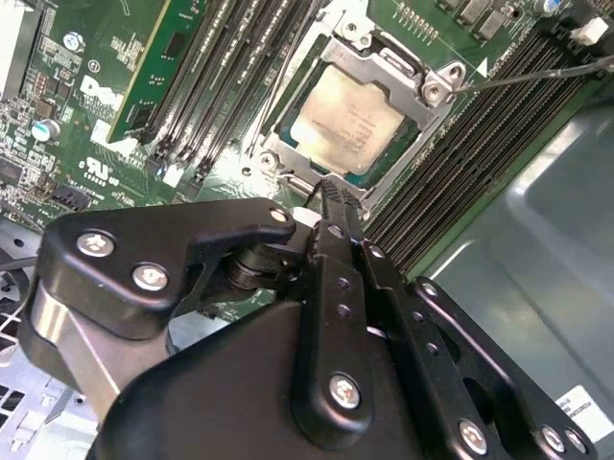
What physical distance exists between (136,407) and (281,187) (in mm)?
154

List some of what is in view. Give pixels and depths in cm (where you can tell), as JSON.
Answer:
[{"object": "thin dark lever rod", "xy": [537, 72]}, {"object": "cpu cover", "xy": [379, 59], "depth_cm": 16.4}]

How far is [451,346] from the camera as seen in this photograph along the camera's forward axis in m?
0.106

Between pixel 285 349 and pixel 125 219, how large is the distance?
42 millimetres

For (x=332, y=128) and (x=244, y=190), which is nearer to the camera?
(x=332, y=128)

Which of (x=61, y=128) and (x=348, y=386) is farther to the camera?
(x=61, y=128)

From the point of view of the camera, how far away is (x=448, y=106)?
17.9 centimetres

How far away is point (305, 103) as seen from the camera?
172 millimetres

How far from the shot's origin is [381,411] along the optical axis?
0.070m

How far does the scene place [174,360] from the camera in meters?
0.062

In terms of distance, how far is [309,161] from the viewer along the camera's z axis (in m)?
0.186

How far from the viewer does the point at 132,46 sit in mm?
166

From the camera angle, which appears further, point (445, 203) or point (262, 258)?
point (445, 203)

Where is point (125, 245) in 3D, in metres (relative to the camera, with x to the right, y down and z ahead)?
(-0.034, 0.003, 0.072)

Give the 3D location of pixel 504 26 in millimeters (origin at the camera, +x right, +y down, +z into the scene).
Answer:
(87, -88, 164)

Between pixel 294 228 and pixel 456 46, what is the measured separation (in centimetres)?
11.8

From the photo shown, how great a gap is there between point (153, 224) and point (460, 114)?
0.513 ft

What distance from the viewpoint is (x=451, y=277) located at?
0.680 ft
